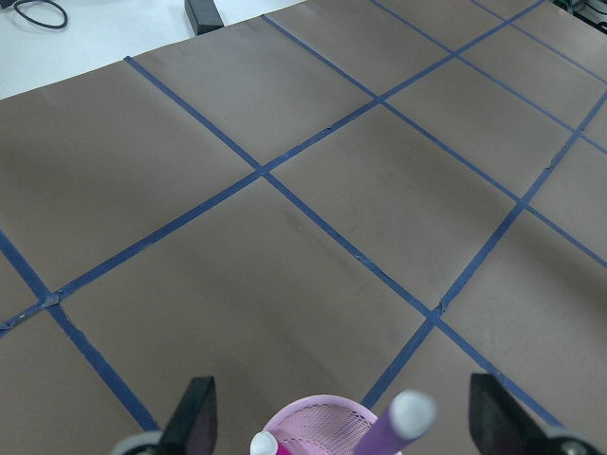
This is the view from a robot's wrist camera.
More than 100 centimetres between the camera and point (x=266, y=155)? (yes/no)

no

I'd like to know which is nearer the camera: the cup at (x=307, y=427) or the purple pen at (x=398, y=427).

the purple pen

